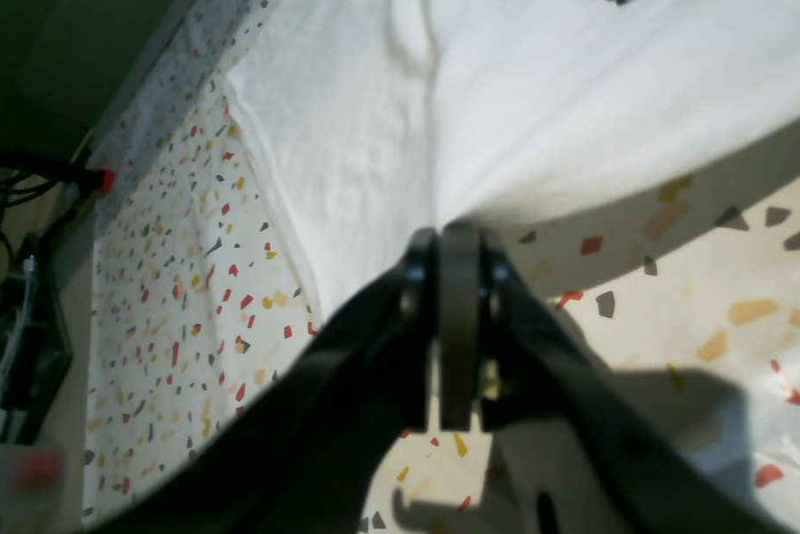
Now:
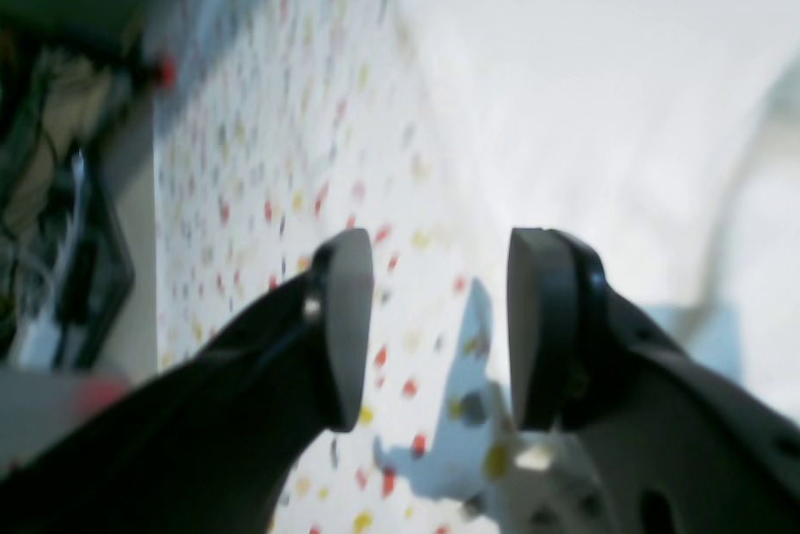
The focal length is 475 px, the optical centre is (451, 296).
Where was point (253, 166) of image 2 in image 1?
[166, 256]
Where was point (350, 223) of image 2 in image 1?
[227, 295]
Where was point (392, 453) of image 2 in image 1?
hidden
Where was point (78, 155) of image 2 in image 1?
[29, 256]
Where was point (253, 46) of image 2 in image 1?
[171, 158]
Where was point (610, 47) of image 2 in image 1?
[371, 167]
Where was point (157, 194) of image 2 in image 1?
[94, 283]
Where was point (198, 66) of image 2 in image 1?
[131, 177]
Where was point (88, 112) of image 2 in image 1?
[41, 216]
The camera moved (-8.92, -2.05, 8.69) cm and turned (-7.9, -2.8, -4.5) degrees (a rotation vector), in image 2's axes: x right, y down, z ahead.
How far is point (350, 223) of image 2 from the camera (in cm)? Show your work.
Same point in image 1: (227, 295)
Lens distortion: small
Corrected for the turn = (227, 295) rotated by (7.9, 2.8, 4.5) degrees = (256, 213)
Disparity in x = 256 - 350 = -94 px
Pixels from centre = 256 - 451 = -195 px
Depth = (focal length * move right - pixels from centre * move ahead) / disparity = (475 * (-8.92) - (-195) * 8.69) / (-94) = (-4237 - (-1694.55)) / (-94) = -2542.45 / (-94) = 27.0 cm
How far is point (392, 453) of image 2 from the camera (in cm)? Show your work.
Same point in image 1: hidden, so can't triangulate
Estimated depth ≈ 21.7 cm
